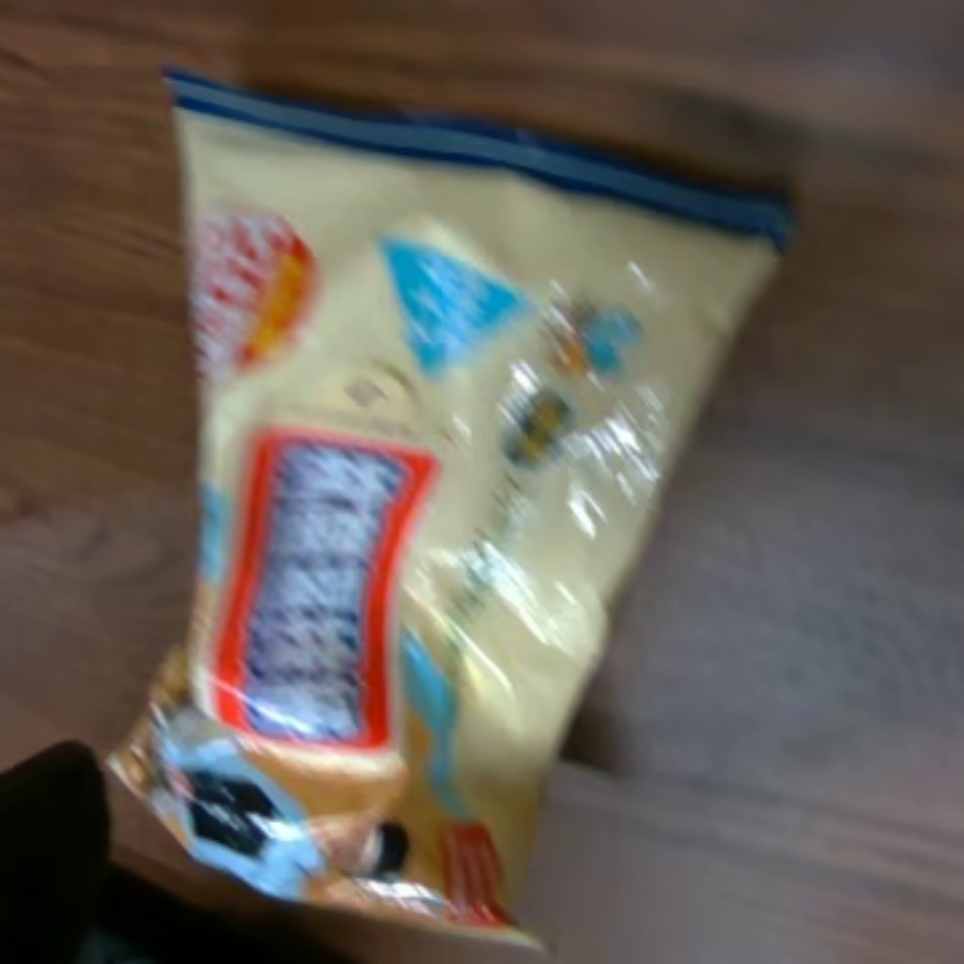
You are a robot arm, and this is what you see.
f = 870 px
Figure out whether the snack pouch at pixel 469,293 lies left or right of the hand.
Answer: left
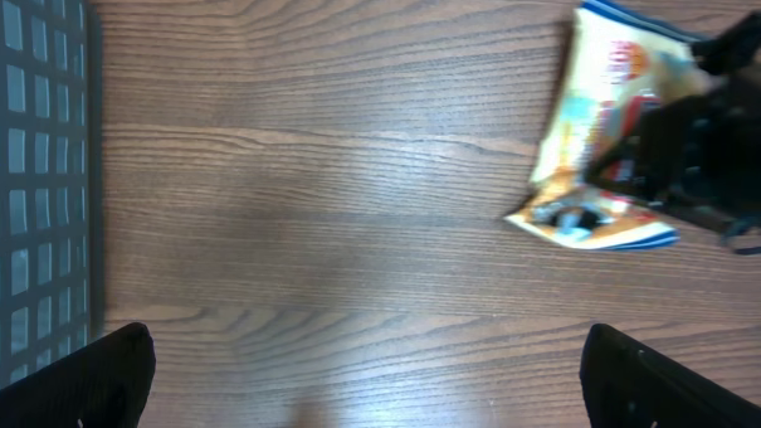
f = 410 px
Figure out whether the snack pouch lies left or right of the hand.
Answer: right
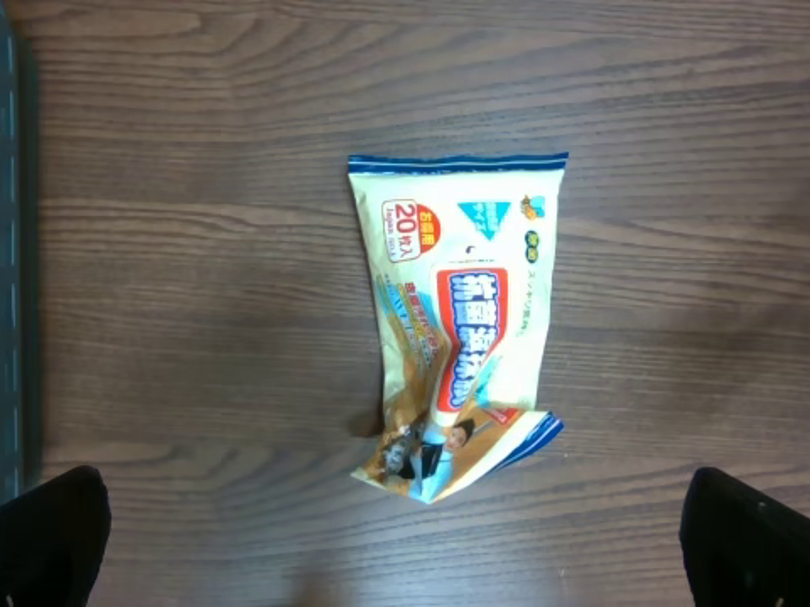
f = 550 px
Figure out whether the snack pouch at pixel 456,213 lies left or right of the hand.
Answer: right
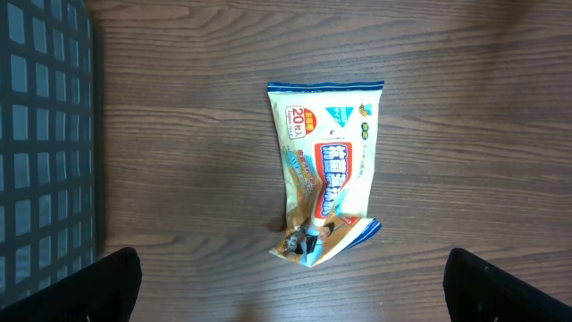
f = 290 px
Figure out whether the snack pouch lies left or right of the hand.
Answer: right
